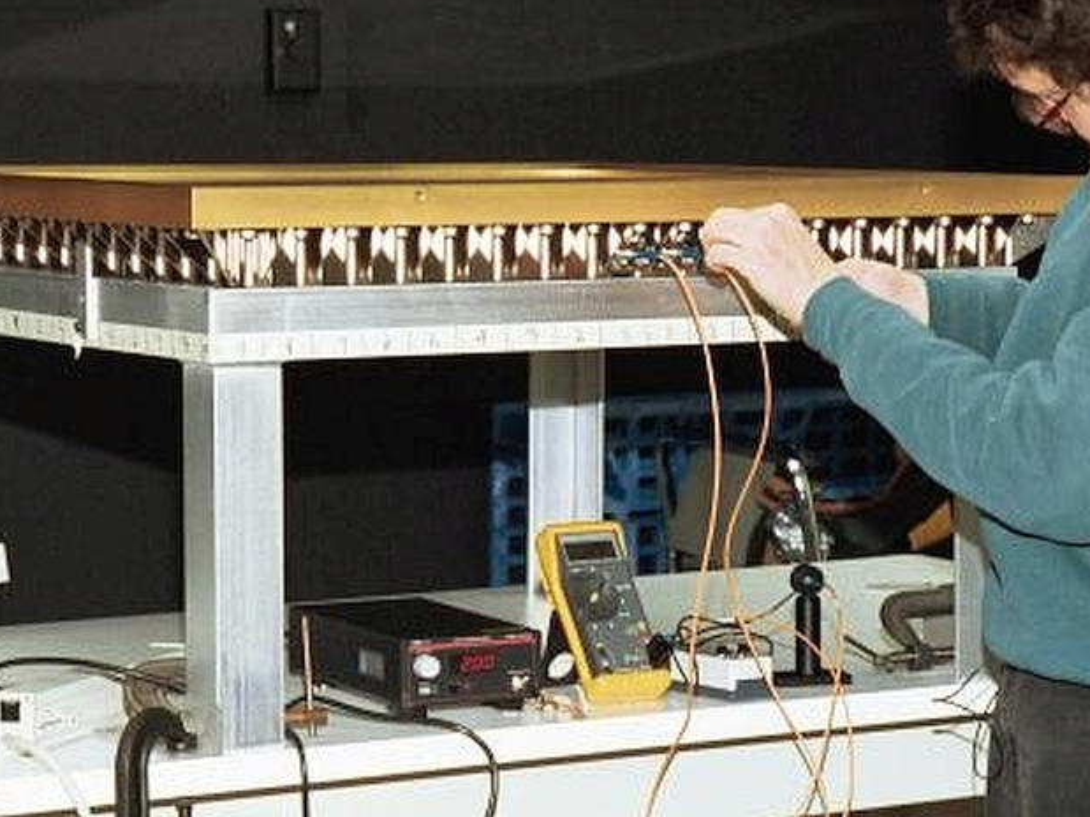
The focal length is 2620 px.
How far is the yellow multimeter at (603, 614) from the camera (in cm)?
247.9
